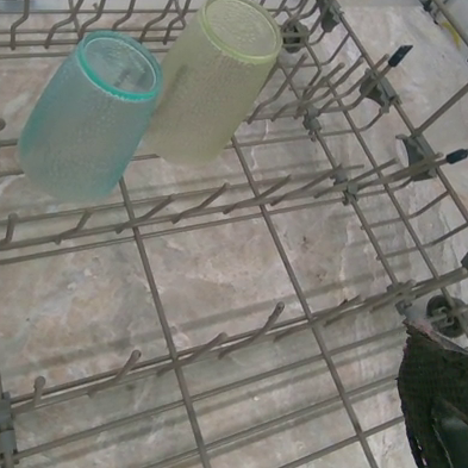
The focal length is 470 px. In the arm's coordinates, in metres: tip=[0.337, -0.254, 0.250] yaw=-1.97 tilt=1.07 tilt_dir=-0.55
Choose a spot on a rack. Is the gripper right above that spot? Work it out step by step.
Rack: at (149, 289)
Where the gripper would land: (74, 447)
Offset right in the picture ≈ 0.046 m
Offset up in the picture ≈ 0.110 m
Picture right, in the arm's axes = (cos(yaw), sin(yaw)) = (cos(-1.97), sin(-1.97)) = (-0.389, -0.921)
Picture up, in the arm's axes = (-sin(yaw), cos(yaw)) = (0.921, -0.389)
Move = offset right × picture right + offset up × picture up = 0.046 × (-0.389, -0.921) + 0.110 × (0.921, -0.389) = (0.083, -0.085) m
Goal = tip + move = (0.337, -0.254) + (0.083, -0.085) = (0.420, -0.339) m
Length of the move = √(0.083² + (-0.085)²) = 0.119 m
Lined up (within 0.02 m)? 0.119 ≥ 0.02, so no
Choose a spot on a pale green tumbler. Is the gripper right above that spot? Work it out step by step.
Pale green tumbler: at (214, 73)
Where the gripper would land: (74, 447)
Offset right in the picture ≈ 0.053 m
Offset up in the picture ≈ 0.200 m
Picture right, in the arm's axes = (cos(yaw), sin(yaw)) = (cos(-1.97), sin(-1.97)) = (-0.389, -0.921)
Picture up, in the arm's axes = (-sin(yaw), cos(yaw)) = (0.921, -0.389)
Move = offset right × picture right + offset up × picture up = 0.053 × (-0.389, -0.921) + 0.200 × (0.921, -0.389) = (0.164, -0.127) m
Goal = tip + move = (0.337, -0.254) + (0.164, -0.127) = (0.501, -0.381) m
Length of the move = √(0.164² + (-0.127)²) = 0.207 m
Lined up (within 0.02 m)? 0.207 ≥ 0.02, so no
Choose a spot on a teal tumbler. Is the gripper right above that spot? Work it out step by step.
Teal tumbler: at (87, 113)
Where the gripper would land: (74, 447)
Offset right in the picture ≈ -0.020 m, after correcting for the viewing angle (in raw pixels, the point is right of the landing spot)
Offset up in the picture ≈ 0.162 m
Picture right, in the arm's axes = (cos(yaw), sin(yaw)) = (cos(-1.97), sin(-1.97)) = (-0.389, -0.921)
Picture up, in the arm's axes = (-sin(yaw), cos(yaw)) = (0.921, -0.389)
Move = offset right × picture right + offset up × picture up = -0.020 × (-0.389, -0.921) + 0.162 × (0.921, -0.389) = (0.157, -0.045) m
Goal = tip + move = (0.337, -0.254) + (0.157, -0.045) = (0.494, -0.299) m
Length of the move = √(0.157² + (-0.045)²) = 0.163 m
Lined up (within 0.02 m)? 0.163 ≥ 0.02, so no
